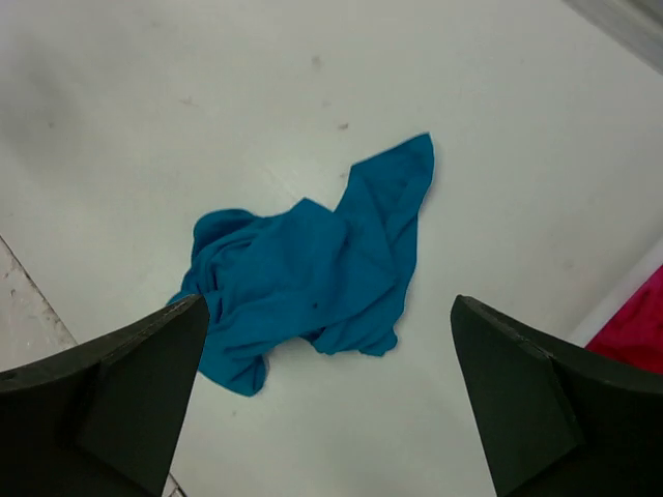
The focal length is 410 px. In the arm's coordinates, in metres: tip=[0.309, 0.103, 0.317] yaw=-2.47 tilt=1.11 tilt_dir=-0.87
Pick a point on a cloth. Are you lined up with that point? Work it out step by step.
Cloth: pixel (314, 273)
Going straight down, the gripper lands at: (348, 334)
Error right in the picture ≈ -0.035 m
Error up in the picture ≈ 0.062 m
Picture right, in the arm's axes = (cos(yaw), sin(yaw)) = (cos(-2.47), sin(-2.47)) = (-0.783, -0.622)
Picture up, in the arm's axes = (-sin(yaw), cos(yaw)) = (0.622, -0.783)
Move = error right × picture right + error up × picture up = -0.035 × (-0.783, -0.622) + 0.062 × (0.622, -0.783) = (0.066, -0.027) m
Target = tip + move = (0.309, 0.103) + (0.066, -0.027) = (0.375, 0.076) m
Length of the move = √(0.066² + (-0.027)²) = 0.071 m
Lined up (within 0.02 m)? 0.071 ≥ 0.02, so no
